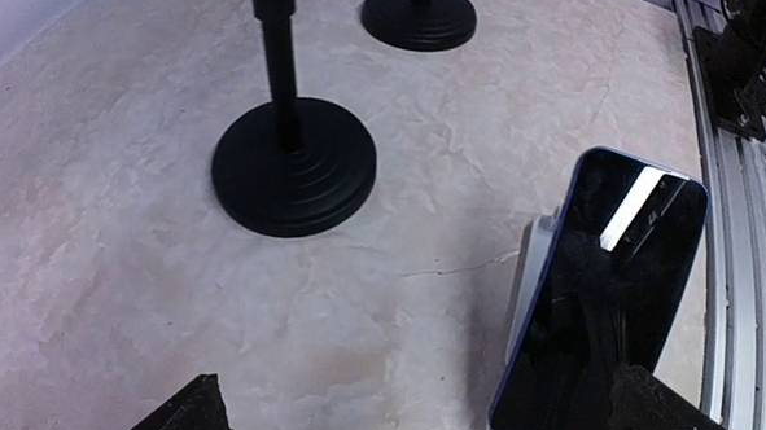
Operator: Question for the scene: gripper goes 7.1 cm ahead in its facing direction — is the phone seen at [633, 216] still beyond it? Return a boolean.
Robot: True
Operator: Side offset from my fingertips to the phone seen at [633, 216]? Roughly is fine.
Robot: Right by 4 in
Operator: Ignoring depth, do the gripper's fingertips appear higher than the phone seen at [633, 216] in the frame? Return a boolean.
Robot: False
